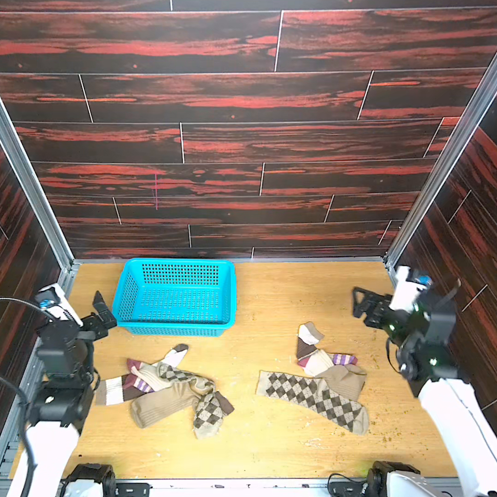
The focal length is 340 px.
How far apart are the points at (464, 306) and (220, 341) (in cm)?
66.4
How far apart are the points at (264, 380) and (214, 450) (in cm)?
22.5
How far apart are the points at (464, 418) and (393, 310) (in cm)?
24.8
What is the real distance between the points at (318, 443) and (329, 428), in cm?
4.9
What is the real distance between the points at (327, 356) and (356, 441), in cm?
22.1
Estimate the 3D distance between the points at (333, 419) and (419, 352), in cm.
35.9
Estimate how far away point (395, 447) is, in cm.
82.9
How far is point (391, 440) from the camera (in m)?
0.840
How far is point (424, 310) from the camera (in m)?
0.575
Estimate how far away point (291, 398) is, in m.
0.893
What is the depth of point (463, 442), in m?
0.463
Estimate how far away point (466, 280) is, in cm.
88.6
